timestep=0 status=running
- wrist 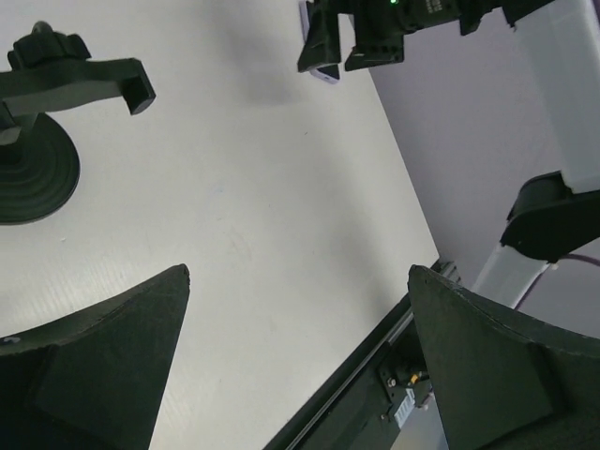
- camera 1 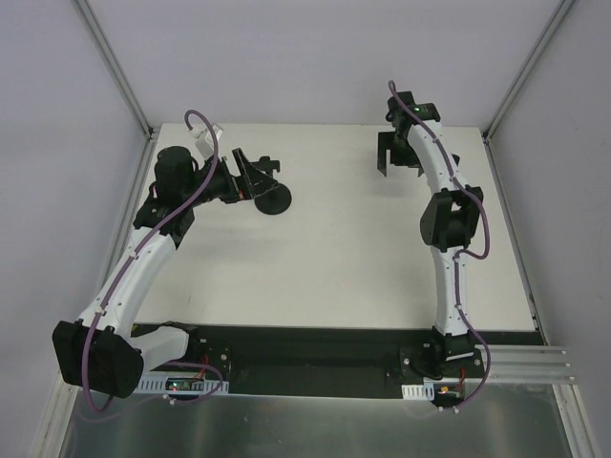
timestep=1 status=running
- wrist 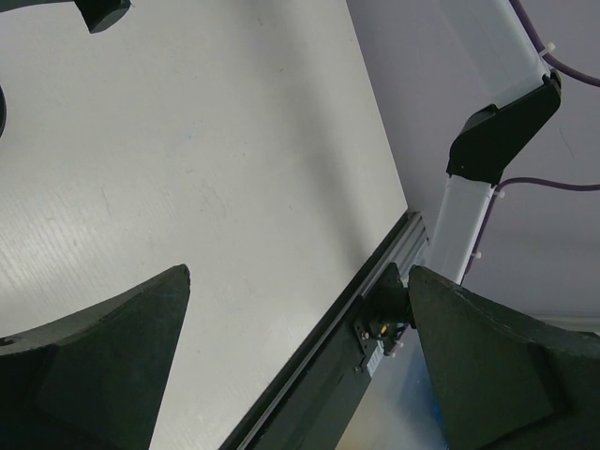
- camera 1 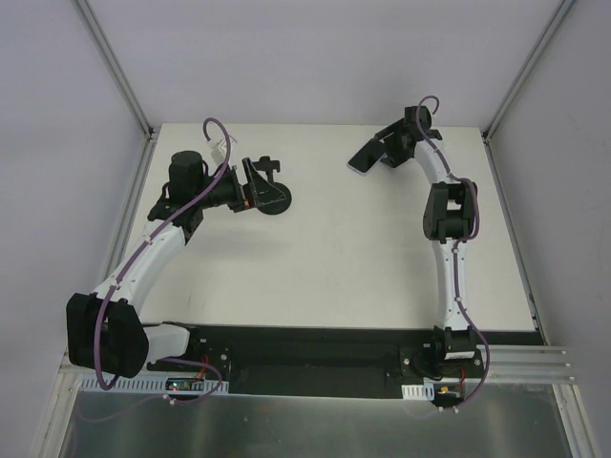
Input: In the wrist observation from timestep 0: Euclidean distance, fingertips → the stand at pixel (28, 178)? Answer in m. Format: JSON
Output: {"answer_m": 0.29}
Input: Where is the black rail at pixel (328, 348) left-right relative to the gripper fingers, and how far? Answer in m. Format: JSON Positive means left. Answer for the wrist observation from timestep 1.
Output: {"left_m": -0.04}
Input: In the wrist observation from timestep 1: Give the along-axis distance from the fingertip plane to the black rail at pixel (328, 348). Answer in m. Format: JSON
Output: {"answer_m": 0.13}
